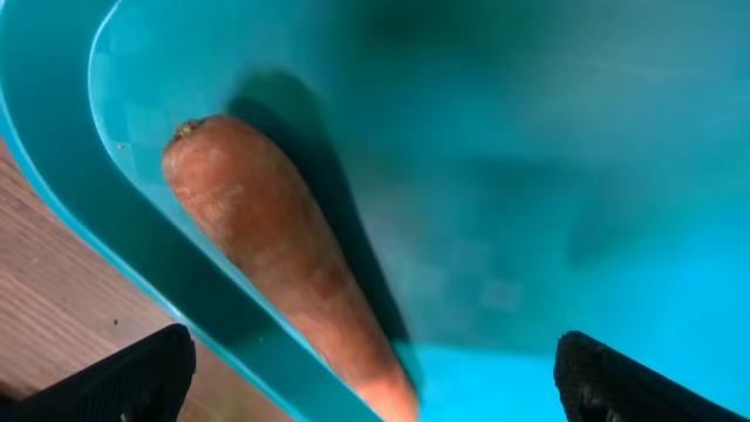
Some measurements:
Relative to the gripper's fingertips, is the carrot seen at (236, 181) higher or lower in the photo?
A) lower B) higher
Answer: B
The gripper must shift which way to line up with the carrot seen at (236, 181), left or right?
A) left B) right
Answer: A
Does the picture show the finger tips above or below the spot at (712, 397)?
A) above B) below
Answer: A
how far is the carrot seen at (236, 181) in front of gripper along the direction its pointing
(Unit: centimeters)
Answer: 0.9 centimeters
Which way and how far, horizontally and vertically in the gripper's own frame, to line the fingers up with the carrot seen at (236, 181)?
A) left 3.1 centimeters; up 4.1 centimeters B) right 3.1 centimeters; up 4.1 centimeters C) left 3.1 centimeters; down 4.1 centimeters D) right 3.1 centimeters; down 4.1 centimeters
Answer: A
